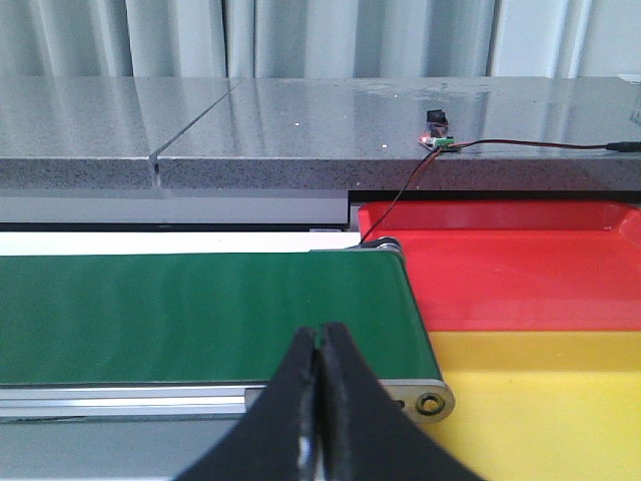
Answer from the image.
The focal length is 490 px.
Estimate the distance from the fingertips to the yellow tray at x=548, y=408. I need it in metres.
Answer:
0.284 metres
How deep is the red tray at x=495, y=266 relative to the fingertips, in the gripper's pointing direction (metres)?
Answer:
0.376 metres
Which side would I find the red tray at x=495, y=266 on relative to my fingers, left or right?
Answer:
right
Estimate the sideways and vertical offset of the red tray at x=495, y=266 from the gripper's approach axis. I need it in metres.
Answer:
right: 0.181 metres and down: 0.148 metres
